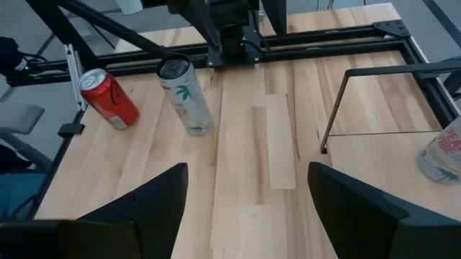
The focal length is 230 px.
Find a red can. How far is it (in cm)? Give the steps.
Location: (103, 93)
Endpoints: (97, 110), (120, 87)
Size in pixels = √((120 - 97)² + (110 - 87)²) = 33 px
Physical size ≈ 6.3 cm
Distance from the camera = focal length · physical size / size in pixels = 230 · 6.3 / 33 = 43.9 cm
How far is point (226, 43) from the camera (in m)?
0.52
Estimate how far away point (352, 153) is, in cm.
34.8
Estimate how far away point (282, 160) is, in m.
0.41
